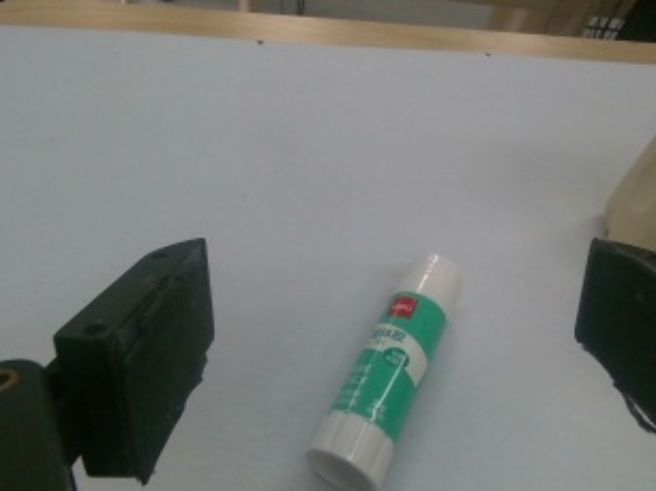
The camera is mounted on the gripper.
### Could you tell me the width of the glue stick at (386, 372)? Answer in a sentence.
Width-wise, the glue stick at (386, 372) comes in at 0.9 inches.

